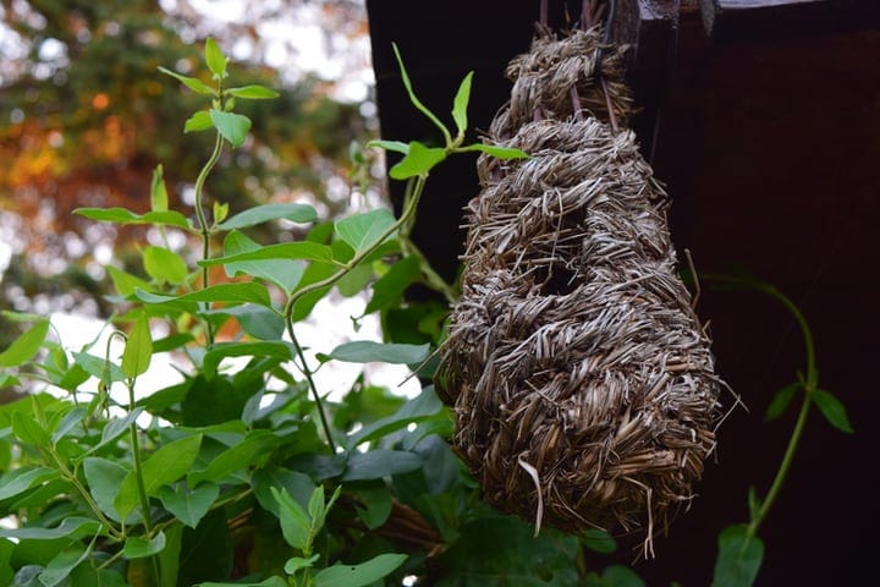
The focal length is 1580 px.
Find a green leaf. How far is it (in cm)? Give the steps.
Pixel: (214, 295)
Opposite edges: (135, 296), (268, 292)
Size in pixels = sqrt((268 - 135)^2 + (296 - 292)^2) = 133 px
True size: about 6.5 cm
Distance = focal length * true size / size in pixels = 1580 * 6.5 / 133 = 77.2 cm
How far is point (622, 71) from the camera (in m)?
0.865
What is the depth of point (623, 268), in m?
0.730
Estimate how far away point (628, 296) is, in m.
0.717
